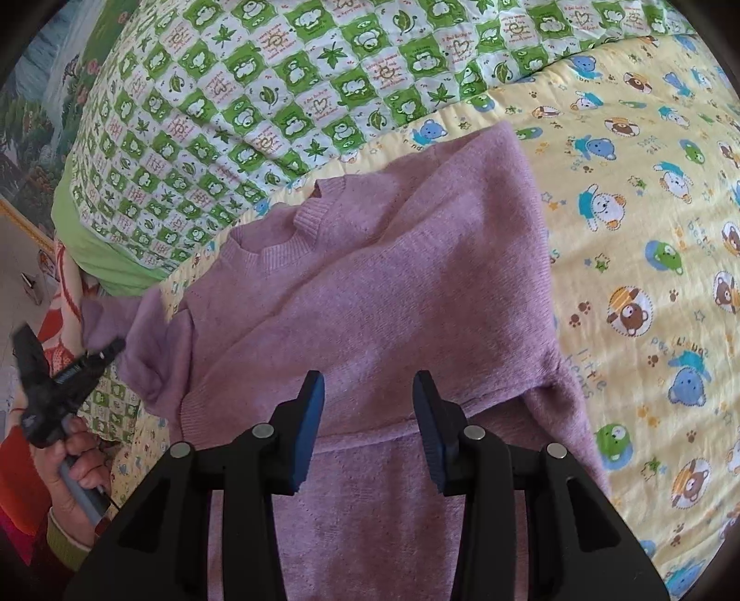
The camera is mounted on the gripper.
Prompt: Work out how far pixel column 544, row 143 is from the camera's viewpoint. Reply in plain English.
Response: Its depth is about 0.164 m.

Prompt: Which sits in front relative to the camera, pixel column 178, row 183 or pixel column 235, row 115? Reply in plain English.
Response: Pixel column 235, row 115 is closer.

Prompt: Do you think pixel column 306, row 346 or pixel column 407, row 333 is closer to the camera? Reply in plain English.
Response: Should be pixel column 407, row 333.

